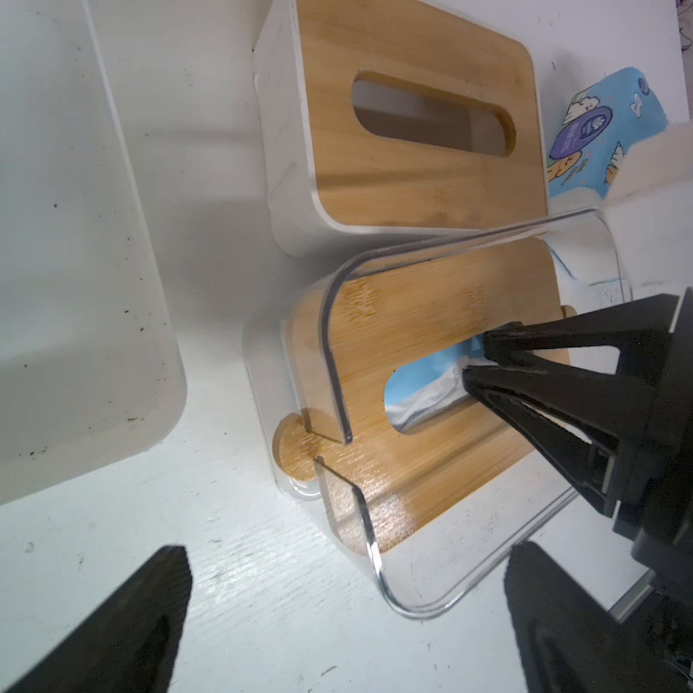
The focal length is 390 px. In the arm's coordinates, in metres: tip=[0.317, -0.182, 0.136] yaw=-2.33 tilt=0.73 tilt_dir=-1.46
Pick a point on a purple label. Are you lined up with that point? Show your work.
Purple label: at (579, 133)
Spot straight below the gripper: (230, 459)
Error right in the picture ≈ 0.273 m
Error up in the picture ≈ 0.226 m
Picture right, in the arm's axes = (cos(yaw), sin(yaw)) = (cos(-2.33), sin(-2.33)) = (-0.688, -0.725)
Picture up, in the arm's axes = (-sin(yaw), cos(yaw)) = (0.725, -0.688)
Move = error right × picture right + error up × picture up = 0.273 × (-0.688, -0.725) + 0.226 × (0.725, -0.688) = (-0.024, -0.353) m
New position = tip + move = (0.317, -0.182) + (-0.024, -0.353) = (0.293, -0.535) m
Distance to move = √((-0.024)² + (-0.353)²) = 0.354 m
Lined up (within 0.02 m)? 0.354 ≥ 0.02, so no
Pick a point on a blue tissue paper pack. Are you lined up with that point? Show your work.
Blue tissue paper pack: at (614, 114)
Spot straight below the gripper: (230, 459)
Error right in the picture ≈ 0.280 m
Error up in the picture ≈ 0.231 m
Picture right, in the arm's axes = (cos(yaw), sin(yaw)) = (cos(-2.33), sin(-2.33)) = (-0.688, -0.725)
Picture up, in the arm's axes = (-sin(yaw), cos(yaw)) = (0.725, -0.688)
Move = error right × picture right + error up × picture up = 0.280 × (-0.688, -0.725) + 0.231 × (0.725, -0.688) = (-0.025, -0.362) m
New position = tip + move = (0.317, -0.182) + (-0.025, -0.362) = (0.292, -0.544) m
Distance to move = √((-0.025)² + (-0.362)²) = 0.363 m
Lined up (within 0.02 m)? 0.363 ≥ 0.02, so no
